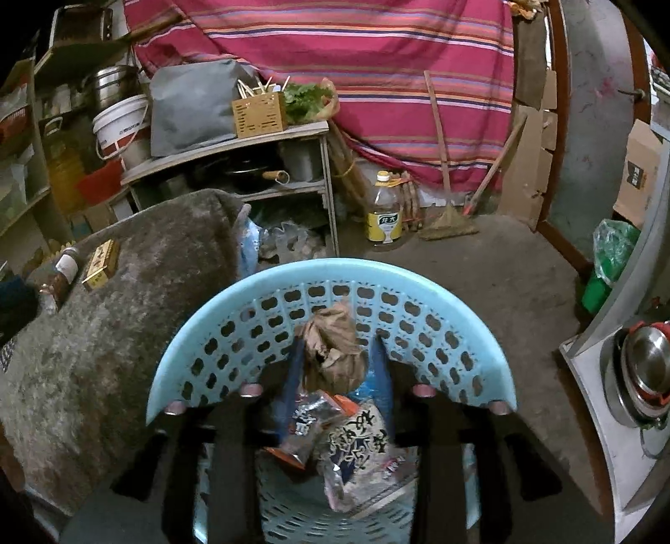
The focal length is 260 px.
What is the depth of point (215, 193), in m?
0.468
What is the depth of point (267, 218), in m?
0.984
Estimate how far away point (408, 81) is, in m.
0.902
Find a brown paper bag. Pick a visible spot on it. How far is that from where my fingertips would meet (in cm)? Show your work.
Where the fingertips would meet: pixel (338, 345), depth ≈ 12.9 cm
Brown paper bag: pixel (336, 365), depth ≈ 11.9 cm
Ahead = object depth - fingertip depth = 11.9 - 12.9 = -1.0 cm
Right of the fingertips ≈ -0.1 cm
Down from the fingertips ≈ 0.7 cm
Total distance = sqrt(ahead^2 + right^2 + down^2) = sqrt((-1.0)^2 + (-0.1)^2 + 0.7^2) = 1.2 cm
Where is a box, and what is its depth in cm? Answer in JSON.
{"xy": [261, 114], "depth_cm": 64.2}
